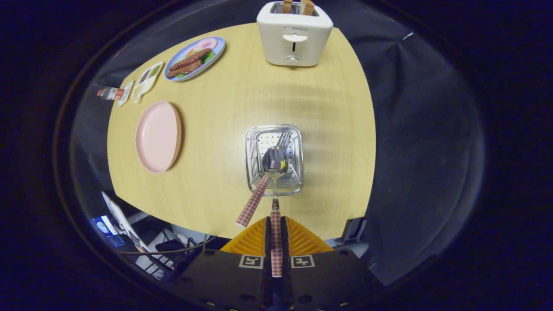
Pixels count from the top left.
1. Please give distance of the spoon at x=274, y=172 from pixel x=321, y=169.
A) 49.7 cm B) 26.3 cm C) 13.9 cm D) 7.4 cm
C) 13.9 cm
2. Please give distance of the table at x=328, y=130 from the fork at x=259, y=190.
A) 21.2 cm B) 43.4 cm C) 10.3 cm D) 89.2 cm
A) 21.2 cm
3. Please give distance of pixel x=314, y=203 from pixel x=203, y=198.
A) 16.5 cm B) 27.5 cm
B) 27.5 cm
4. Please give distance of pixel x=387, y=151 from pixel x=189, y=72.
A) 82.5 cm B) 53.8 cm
A) 82.5 cm
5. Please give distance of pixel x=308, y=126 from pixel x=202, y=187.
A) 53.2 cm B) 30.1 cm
B) 30.1 cm
